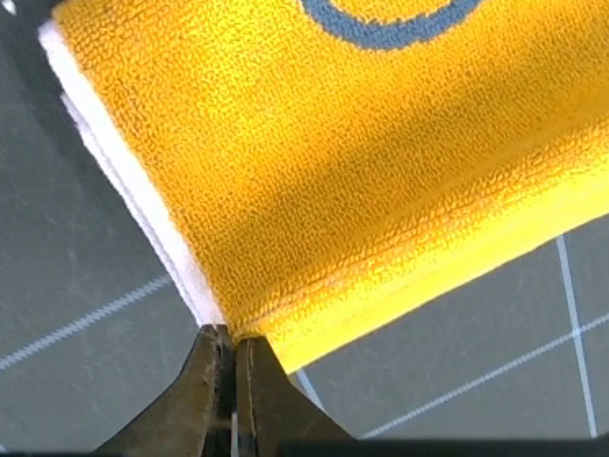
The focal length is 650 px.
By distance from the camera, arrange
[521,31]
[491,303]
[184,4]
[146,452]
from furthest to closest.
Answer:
1. [491,303]
2. [521,31]
3. [184,4]
4. [146,452]

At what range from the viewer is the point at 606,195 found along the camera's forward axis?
17.0cm

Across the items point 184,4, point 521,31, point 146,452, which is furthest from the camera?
point 521,31

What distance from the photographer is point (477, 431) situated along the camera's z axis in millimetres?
276

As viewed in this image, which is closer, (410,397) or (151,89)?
(151,89)

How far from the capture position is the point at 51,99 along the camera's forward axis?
0.163 metres

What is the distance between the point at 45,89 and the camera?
16.2 cm

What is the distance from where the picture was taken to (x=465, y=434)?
0.903ft

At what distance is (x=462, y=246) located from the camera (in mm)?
160

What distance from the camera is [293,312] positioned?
152 millimetres

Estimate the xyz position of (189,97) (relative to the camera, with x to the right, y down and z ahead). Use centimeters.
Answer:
(-2.8, -3.1, 15.4)

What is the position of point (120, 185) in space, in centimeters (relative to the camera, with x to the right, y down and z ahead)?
(-4.6, -1.1, 15.8)

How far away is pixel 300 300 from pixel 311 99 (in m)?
0.050

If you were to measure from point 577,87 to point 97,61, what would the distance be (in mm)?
119

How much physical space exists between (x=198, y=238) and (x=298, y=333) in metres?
0.034

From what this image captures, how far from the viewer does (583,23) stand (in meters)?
0.173

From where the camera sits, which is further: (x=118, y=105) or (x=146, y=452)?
(x=118, y=105)

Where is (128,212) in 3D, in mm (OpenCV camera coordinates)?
(-51, -5, 184)

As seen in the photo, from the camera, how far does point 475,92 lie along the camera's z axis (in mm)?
169

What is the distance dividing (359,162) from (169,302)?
7.9 cm

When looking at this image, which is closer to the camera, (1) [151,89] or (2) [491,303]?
(1) [151,89]

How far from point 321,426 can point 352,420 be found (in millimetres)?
170
